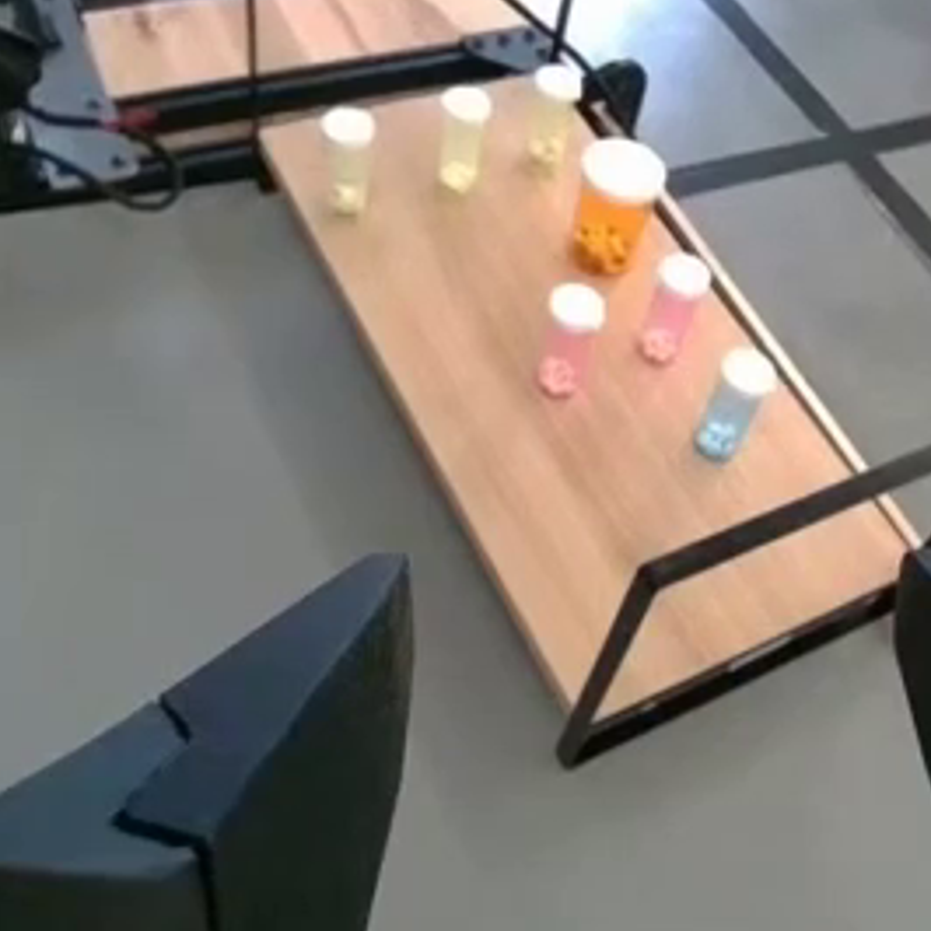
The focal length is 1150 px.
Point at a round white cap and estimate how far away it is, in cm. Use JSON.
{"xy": [624, 166], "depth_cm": 60.7}
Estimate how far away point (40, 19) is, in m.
0.703
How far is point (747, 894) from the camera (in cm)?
50.3
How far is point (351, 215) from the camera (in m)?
0.646
